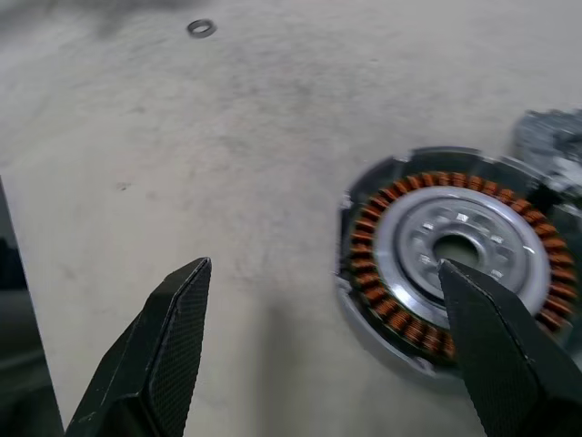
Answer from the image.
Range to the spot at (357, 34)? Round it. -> I'd estimate 25 centimetres.
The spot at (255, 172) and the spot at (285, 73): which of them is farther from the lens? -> Looks like the spot at (285, 73).
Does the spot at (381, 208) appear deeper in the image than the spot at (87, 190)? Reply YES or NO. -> NO
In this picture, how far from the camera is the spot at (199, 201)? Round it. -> 18 centimetres from the camera.
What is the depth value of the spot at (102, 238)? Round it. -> Roughly 18 centimetres.
